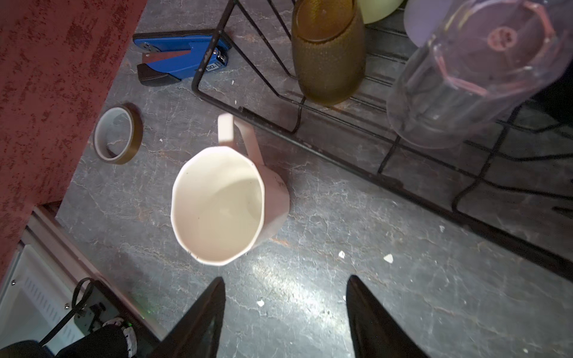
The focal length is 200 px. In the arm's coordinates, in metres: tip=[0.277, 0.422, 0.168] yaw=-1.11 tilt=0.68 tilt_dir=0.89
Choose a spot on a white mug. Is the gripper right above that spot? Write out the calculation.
White mug: pixel (215, 195)
Spot straight below the gripper: (321, 238)
Offset right in the picture: about -0.086 m
Offset up in the picture: about 0.044 m
Picture right, in the arm's axes = (cos(yaw), sin(yaw)) = (cos(-1.11), sin(-1.11)) = (0.445, -0.896)
Picture up, in the arm's axes = (-sin(yaw), cos(yaw)) = (0.896, 0.445)
Move = offset right * picture right + offset up * picture up = -0.086 * (0.445, -0.896) + 0.044 * (0.896, 0.445) = (0.001, 0.097) m
New position = tip + move = (0.277, 0.422) + (0.001, 0.097) = (0.278, 0.519) m
Distance to move = sqrt(0.001^2 + 0.097^2) = 0.097 m
Lined up (within 0.02 m)? 0.097 >= 0.02, so no
